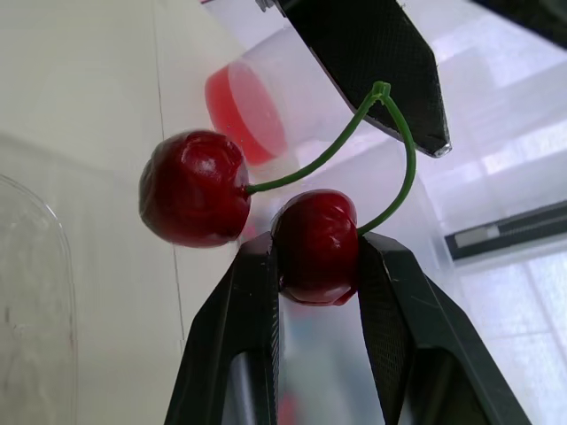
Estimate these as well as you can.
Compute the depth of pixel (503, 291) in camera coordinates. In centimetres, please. 67.6 centimetres
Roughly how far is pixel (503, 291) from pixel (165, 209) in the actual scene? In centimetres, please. 76.2 centimetres
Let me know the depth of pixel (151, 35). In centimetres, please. 43.7 centimetres
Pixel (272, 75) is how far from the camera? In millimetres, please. 455 millimetres
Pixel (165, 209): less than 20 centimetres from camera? Yes
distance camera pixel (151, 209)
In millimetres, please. 91 millimetres
